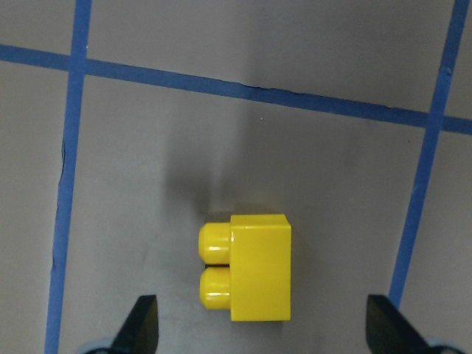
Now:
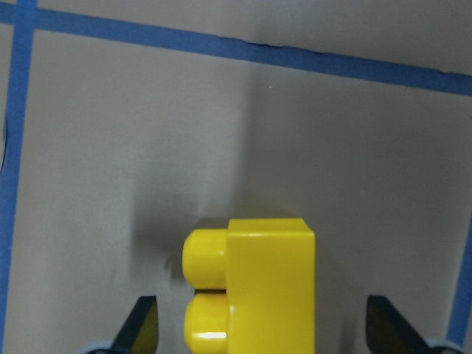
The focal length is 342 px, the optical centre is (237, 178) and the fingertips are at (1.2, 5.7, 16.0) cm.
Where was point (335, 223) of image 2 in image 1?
[309, 217]
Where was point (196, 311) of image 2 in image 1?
[207, 279]
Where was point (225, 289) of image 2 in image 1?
[228, 264]
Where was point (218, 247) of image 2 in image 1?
[223, 235]
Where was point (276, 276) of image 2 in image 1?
[264, 256]
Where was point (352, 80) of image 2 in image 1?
[322, 113]
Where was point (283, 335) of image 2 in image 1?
[269, 295]
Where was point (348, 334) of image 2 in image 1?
[318, 295]
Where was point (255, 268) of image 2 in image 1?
[250, 250]
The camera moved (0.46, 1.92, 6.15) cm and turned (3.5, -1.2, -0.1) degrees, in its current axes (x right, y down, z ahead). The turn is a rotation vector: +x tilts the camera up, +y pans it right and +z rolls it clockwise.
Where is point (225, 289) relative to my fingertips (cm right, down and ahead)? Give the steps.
In image 1: (228, 264)
Lens distortion: small, but the shift is too small to rely on once the turn is undone
Depth ≈ 16.7 cm
Right of the camera = (x - centre x) * depth / focal length = (225 - 237) * 16.7 / 342 = -0.6 cm
Down from the camera = (y - centre y) * depth / focal length = (289 - 178) * 16.7 / 342 = 5.4 cm
From the fingertips = (right, down, depth) - fingertips = (-0.6, 5.4, 16.7) - (1.2, 5.7, 16.0) = (-1.8, -0.3, 0.7) cm
If I closed now, would that point be between the fingertips? maybe
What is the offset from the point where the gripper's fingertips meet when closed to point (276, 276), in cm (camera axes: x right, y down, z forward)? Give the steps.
In image 1: (264, 256)
Lens distortion: small
Corrected for the turn = (264, 256) rotated by (-3.5, 1.2, 0.1) degrees = (272, 279)
Disparity in x = 272 - 276 = -4 px, too small to triangulate
Depth ≈ 14.7 cm
Right of the camera = (x - centre x) * depth / focal length = (276 - 237) * 14.7 / 342 = 1.7 cm
Down from the camera = (y - centre y) * depth / focal length = (276 - 178) * 14.7 / 342 = 4.2 cm
From the fingertips = (right, down, depth) - fingertips = (1.7, 4.2, 14.7) - (1.2, 5.7, 16.0) = (0.5, -1.5, -1.3) cm
If I closed now, would that point be between the fingertips? maybe
